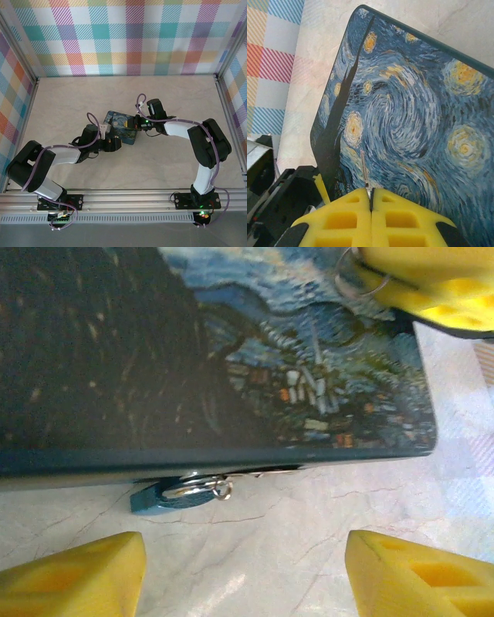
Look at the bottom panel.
Relative to the end effector, the padlock at x=166, y=495 falls on the left.
